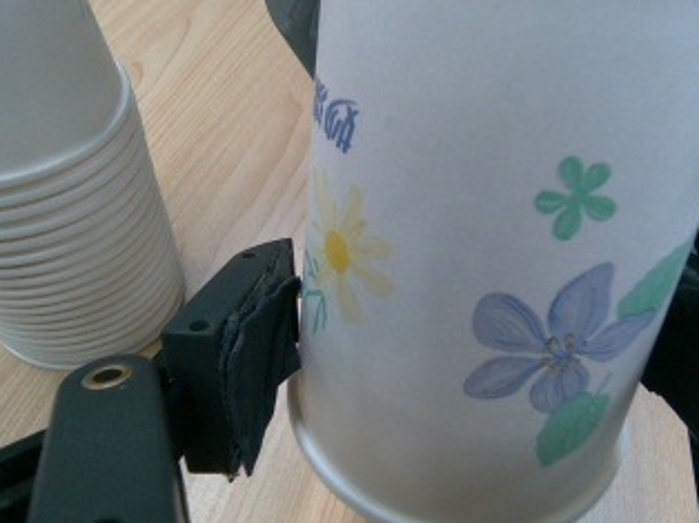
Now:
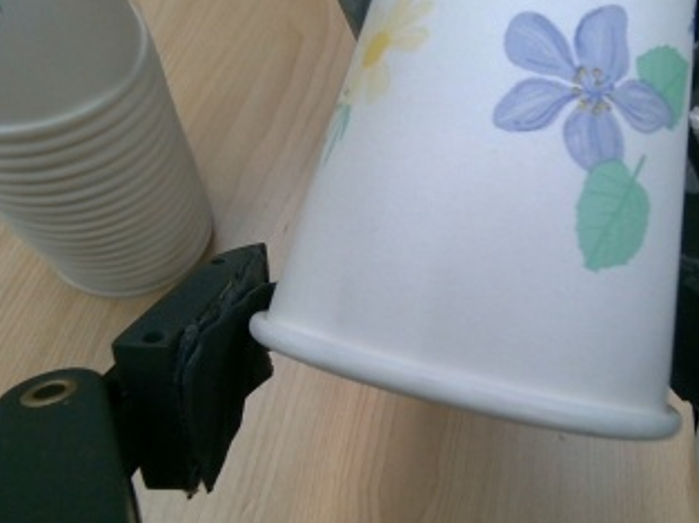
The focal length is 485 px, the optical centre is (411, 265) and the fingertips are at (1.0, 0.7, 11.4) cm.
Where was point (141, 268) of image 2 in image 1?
[96, 339]
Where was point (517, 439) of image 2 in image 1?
out of view
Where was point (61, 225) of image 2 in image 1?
[9, 290]
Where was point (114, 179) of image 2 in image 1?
[78, 240]
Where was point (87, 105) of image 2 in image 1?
[53, 160]
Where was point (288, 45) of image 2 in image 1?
[286, 116]
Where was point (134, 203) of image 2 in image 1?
[95, 268]
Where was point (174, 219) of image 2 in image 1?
[140, 286]
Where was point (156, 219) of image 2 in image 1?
[119, 286]
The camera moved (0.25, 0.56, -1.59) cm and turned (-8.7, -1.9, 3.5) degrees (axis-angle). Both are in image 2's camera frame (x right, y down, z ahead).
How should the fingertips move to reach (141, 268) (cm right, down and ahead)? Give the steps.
In image 1: (96, 339)
Lens distortion: small
Without the rotation = (96, 339) rotated by (8.7, 1.9, -3.5) degrees = (125, 282)
Shift in x = 125 - 141 = -16 px
Pixels from centre = 125 - 411 = -286 px
Depth = (focal length * move right - pixels from centre * move ahead) / shift = (485 * 0.25 - (-286) * (-1.59)) / (-16) = (121.25 - 454.74) / (-16) = -333.49 / (-16) = 20.8 cm
Right of the camera ≈ -11.7 cm
Down from the camera ≈ 0.1 cm
Offset = (right, down, depth) - fingertips = (-11.7, 0.1, 20.8) - (1.0, 0.7, 11.4) = (-12.7, -0.6, 9.4) cm
Between the fingers? no
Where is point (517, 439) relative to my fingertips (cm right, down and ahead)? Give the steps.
In image 1: out of view, so can't triangulate
Depth ≈ 20.7 cm
Right of the camera = (x - centre x) * depth / focal length = (517 - 411) * 20.7 / 485 = 4.5 cm
Down from the camera = (y - centre y) * depth / focal length = (439 - 265) * 20.7 / 485 = 7.4 cm
Offset = (right, down, depth) - fingertips = (4.5, 7.4, 20.7) - (1.0, 0.7, 11.4) = (3.5, 6.7, 9.3) cm
Between the fingers? no
